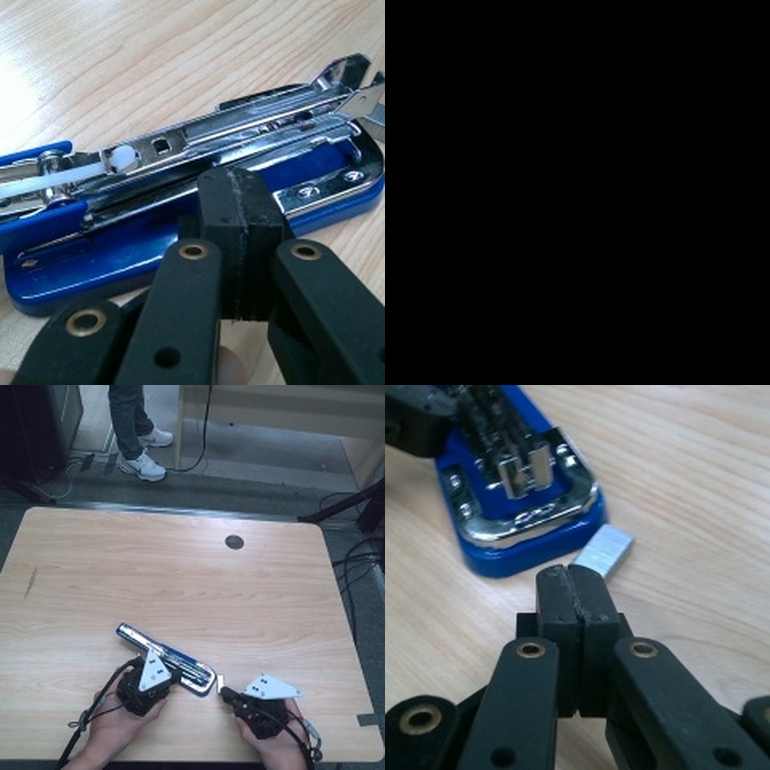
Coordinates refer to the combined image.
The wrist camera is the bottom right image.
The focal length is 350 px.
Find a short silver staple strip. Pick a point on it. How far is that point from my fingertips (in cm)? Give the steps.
Where the fingertips would meet: pixel (565, 597), depth ≈ 11.2 cm
Short silver staple strip: pixel (605, 552), depth ≈ 12.1 cm
Forward = object depth - fingertip depth = 12.1 - 11.2 = 0.9 cm
Right of the fingertips ≈ 1.5 cm
Down from the fingertips ≈ -1.5 cm
Total distance = √(forward² + right² + down²) = √(0.9² + 1.5² + (-1.5)²) = 2.3 cm
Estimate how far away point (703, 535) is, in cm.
12.8
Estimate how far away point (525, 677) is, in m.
0.061
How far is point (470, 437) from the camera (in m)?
0.133
